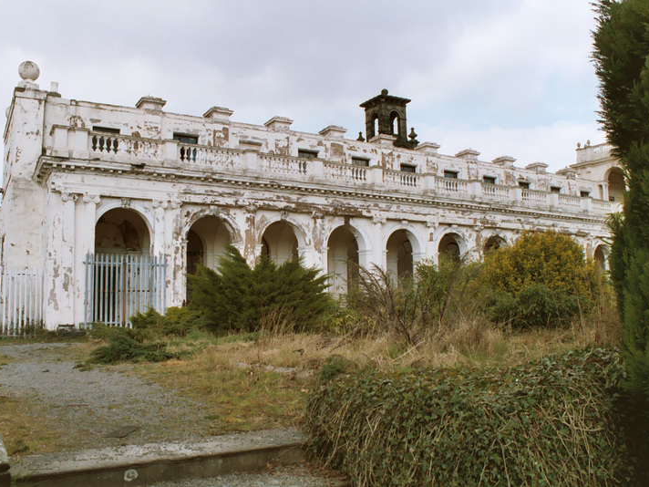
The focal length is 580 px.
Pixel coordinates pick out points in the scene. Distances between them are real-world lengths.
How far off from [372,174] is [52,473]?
19487 mm

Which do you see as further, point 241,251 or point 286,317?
point 241,251

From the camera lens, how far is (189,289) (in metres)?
20.9

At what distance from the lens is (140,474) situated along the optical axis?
4.01 metres

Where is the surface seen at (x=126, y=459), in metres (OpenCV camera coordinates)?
(-1.39, 1.51, 4.06)

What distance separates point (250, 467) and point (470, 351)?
139 inches

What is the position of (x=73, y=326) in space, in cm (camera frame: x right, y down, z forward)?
(-704, 234, 1618)

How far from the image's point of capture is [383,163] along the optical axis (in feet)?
82.1

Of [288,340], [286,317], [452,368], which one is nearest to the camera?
[452,368]

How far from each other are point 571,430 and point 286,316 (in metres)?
8.56

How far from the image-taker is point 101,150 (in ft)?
58.5

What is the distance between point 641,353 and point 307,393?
320 cm

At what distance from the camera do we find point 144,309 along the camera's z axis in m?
17.6

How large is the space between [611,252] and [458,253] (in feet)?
75.2

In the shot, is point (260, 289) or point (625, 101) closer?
point (625, 101)

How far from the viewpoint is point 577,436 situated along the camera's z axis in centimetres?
392

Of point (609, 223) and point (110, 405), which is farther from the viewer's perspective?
point (110, 405)

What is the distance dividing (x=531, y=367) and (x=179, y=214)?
15.1m

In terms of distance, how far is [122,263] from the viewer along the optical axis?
17051 millimetres

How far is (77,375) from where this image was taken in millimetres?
8585

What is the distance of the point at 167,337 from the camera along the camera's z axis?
39.5 ft

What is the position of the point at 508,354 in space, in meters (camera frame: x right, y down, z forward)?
(2.02, 1.22, 6.48)

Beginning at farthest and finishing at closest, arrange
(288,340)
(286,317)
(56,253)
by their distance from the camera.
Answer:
(56,253) > (286,317) > (288,340)
